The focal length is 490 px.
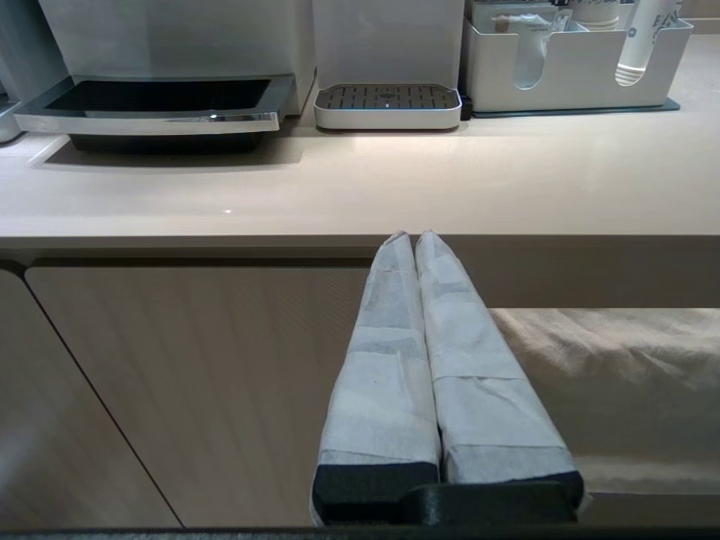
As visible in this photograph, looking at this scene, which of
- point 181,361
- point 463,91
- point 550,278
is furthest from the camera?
point 463,91

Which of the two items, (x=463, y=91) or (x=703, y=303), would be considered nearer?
(x=703, y=303)

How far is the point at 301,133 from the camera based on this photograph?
25.29 inches

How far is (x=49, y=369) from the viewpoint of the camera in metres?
0.613

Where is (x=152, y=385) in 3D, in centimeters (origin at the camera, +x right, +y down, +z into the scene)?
(-26.2, 14.7, 62.0)

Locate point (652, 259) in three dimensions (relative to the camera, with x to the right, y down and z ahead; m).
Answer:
(0.288, -0.011, 0.472)

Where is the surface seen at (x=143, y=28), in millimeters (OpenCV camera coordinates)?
(-262, -292, 599)

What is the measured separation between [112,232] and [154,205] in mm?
53

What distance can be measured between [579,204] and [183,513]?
0.832m

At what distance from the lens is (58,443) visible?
2.407 feet

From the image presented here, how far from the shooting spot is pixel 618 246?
462 millimetres

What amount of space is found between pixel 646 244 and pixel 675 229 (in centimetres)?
3.1

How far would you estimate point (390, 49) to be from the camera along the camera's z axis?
66.0 centimetres

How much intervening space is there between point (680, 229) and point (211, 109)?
51.0cm

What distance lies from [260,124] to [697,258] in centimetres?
47.3

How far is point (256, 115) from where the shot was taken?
54.4cm

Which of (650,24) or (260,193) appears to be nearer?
(260,193)

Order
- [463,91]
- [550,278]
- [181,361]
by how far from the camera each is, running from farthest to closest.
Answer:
[463,91] → [181,361] → [550,278]

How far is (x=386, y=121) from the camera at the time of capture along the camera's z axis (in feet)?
2.061

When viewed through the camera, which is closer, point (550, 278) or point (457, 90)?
point (550, 278)

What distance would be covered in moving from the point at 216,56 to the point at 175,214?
0.803ft

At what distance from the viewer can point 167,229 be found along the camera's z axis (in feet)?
1.568

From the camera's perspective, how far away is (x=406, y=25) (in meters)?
0.638
